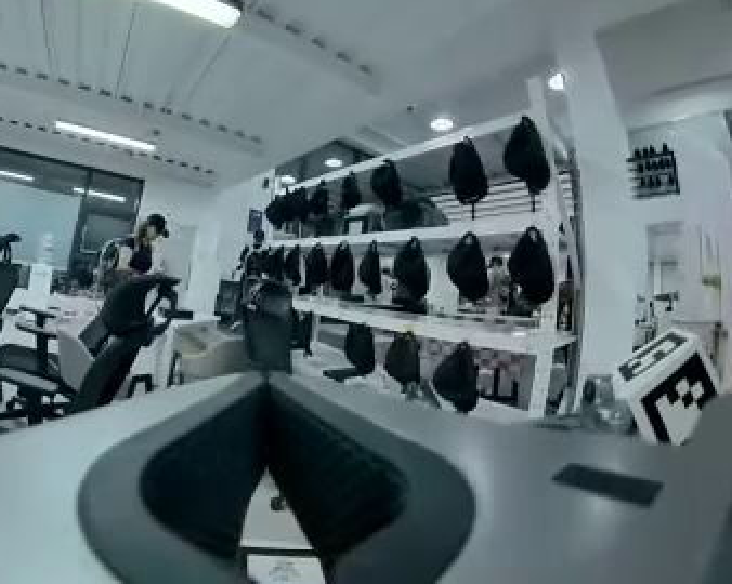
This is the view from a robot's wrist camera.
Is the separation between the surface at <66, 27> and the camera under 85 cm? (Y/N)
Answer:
N
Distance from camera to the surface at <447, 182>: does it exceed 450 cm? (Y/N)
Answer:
N
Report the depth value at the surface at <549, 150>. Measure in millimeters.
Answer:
1128 mm
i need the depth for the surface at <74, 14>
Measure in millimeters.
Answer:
1126 mm
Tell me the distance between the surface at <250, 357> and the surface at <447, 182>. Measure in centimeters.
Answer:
156.9 cm
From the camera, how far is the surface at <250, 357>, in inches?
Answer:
71.3 in
